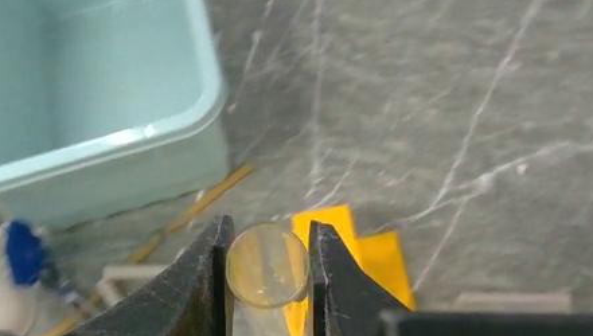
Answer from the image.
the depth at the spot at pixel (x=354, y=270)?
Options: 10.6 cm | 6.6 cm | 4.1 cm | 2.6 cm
10.6 cm
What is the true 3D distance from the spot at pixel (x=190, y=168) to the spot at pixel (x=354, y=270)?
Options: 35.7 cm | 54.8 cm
35.7 cm
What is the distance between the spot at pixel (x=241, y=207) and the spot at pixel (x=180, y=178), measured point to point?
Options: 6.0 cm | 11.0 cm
6.0 cm
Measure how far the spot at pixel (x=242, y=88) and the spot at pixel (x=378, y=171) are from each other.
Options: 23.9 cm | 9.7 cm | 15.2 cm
15.2 cm
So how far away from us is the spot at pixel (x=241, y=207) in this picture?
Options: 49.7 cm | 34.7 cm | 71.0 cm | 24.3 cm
49.7 cm
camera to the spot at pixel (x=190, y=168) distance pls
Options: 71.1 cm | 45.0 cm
45.0 cm
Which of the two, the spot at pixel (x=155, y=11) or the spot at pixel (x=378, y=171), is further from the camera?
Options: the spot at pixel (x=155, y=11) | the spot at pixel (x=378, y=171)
the spot at pixel (x=155, y=11)
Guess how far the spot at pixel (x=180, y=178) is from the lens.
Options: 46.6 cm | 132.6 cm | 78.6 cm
46.6 cm
